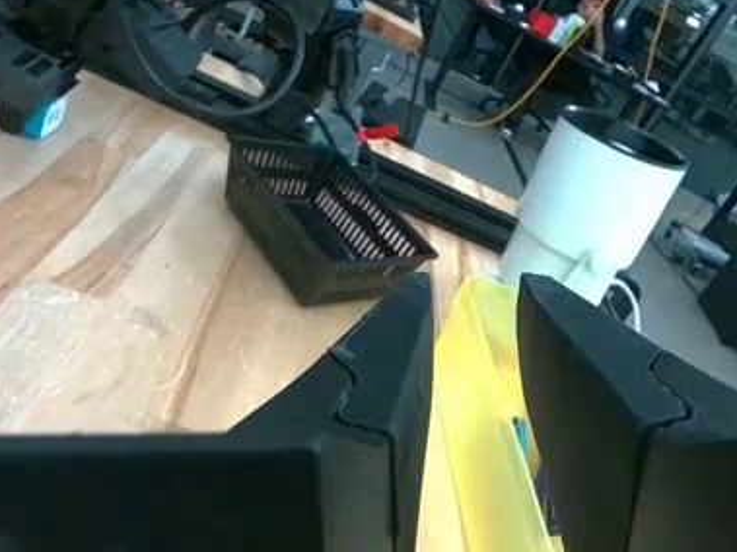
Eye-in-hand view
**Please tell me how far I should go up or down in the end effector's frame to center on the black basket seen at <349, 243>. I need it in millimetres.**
Down by 162 mm.

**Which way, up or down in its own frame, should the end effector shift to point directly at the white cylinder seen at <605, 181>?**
Down.

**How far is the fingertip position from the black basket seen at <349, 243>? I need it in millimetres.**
Approximately 423 mm.

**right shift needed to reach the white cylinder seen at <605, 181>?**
Yes.

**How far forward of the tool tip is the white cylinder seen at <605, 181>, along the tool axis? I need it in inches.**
Approximately 13.3 in.

